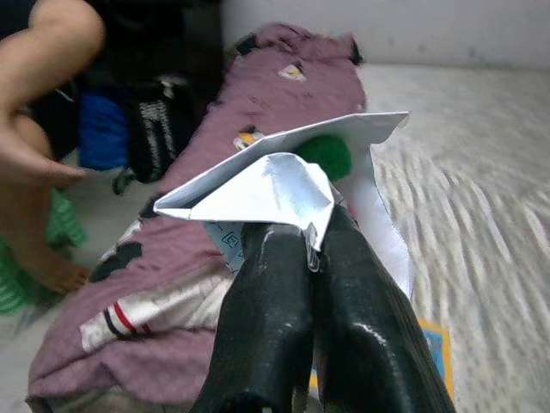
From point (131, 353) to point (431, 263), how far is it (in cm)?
45.1

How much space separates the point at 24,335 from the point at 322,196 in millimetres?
1140

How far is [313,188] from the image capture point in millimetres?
86

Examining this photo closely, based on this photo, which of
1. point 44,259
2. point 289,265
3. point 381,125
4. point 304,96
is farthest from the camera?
point 304,96

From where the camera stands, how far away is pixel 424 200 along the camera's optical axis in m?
0.684

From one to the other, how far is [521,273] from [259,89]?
0.806 metres

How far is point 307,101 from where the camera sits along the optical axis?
39.46 inches

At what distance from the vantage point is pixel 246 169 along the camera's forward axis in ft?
0.342

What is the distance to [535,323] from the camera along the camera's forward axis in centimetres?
47.2

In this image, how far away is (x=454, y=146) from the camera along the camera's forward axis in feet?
2.787

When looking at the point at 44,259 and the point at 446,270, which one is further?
the point at 44,259

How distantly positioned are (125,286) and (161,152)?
36.23 inches

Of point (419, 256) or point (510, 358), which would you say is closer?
point (510, 358)

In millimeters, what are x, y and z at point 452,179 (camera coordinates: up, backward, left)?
(54, -742, -380)

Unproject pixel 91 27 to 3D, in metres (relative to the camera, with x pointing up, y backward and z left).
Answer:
(0.396, -0.781, 0.408)

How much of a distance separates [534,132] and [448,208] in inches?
18.32

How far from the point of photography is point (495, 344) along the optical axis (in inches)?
17.74

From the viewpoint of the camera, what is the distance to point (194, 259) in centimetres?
45.2

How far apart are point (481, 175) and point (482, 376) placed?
0.471 meters

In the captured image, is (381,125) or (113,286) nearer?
(381,125)

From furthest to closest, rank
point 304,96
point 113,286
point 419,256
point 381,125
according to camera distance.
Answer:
point 304,96
point 419,256
point 113,286
point 381,125

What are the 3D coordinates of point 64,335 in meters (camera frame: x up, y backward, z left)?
(-0.159, -0.425, 0.255)

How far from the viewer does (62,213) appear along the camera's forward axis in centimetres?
100.4
